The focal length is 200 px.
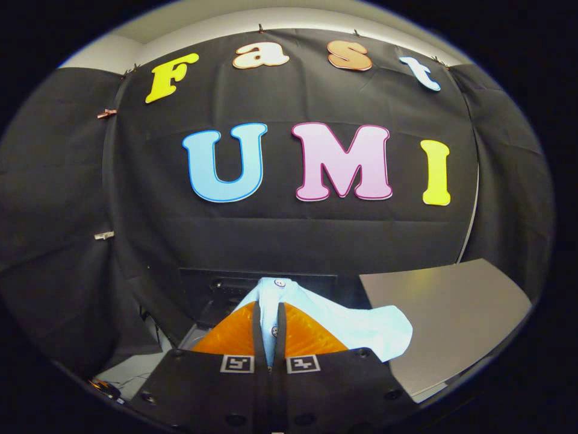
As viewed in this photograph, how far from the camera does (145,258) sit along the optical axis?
77.7 cm

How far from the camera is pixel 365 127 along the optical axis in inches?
24.29

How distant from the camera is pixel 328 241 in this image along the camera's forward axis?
2.352ft

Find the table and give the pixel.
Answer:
(448, 307)

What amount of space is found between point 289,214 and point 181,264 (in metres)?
0.552

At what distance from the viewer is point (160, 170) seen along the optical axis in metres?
0.674

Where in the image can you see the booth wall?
[62, 181]

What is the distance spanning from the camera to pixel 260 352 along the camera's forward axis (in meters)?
0.068

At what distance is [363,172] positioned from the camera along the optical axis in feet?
2.154

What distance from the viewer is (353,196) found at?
2.229 feet

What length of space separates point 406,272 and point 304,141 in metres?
0.556

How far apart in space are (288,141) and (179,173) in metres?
0.442

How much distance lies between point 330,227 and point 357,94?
0.612m

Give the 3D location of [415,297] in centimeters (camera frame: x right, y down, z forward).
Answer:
(22.8, 15.8, 26.9)

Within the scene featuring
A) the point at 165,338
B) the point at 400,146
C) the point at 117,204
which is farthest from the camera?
the point at 165,338

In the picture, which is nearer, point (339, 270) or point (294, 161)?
point (294, 161)

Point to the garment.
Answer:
(357, 323)

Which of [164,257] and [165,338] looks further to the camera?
[165,338]

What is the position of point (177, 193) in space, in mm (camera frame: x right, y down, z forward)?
(-442, -111, 693)

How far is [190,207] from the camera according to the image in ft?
2.308
